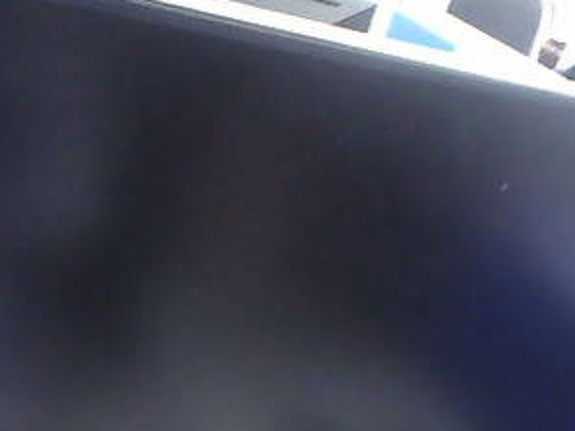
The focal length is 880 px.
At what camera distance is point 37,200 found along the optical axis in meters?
0.305

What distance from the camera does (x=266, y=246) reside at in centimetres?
36.1

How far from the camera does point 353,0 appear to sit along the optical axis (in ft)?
2.415

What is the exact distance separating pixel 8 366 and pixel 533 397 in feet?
1.012

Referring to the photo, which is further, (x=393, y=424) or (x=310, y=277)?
(x=393, y=424)

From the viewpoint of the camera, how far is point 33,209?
1.005 ft

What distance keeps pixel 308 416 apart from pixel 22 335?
0.158 metres

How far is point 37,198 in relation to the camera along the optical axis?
1.000 ft

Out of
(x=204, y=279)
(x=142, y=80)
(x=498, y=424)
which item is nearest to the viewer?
(x=142, y=80)

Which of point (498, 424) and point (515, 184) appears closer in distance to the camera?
point (515, 184)

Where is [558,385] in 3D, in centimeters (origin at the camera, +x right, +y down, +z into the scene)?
(16.1, 10.1, 51.5)

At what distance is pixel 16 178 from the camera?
0.298 meters

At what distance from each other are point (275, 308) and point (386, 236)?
58 mm

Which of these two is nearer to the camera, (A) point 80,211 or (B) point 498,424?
(A) point 80,211

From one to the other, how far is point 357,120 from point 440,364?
167 mm

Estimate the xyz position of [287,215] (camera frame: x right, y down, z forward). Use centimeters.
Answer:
(0.0, 0.0, 35.7)

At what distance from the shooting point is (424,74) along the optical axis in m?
0.350

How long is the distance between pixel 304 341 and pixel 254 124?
120 mm

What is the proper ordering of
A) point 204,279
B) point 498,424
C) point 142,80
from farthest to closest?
point 498,424 → point 204,279 → point 142,80

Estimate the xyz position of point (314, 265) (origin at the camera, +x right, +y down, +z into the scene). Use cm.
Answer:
(1.2, 2.2, 37.9)

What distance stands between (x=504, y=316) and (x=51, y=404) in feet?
0.758

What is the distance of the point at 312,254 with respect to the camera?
14.74 inches

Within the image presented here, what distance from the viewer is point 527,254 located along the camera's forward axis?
435 mm
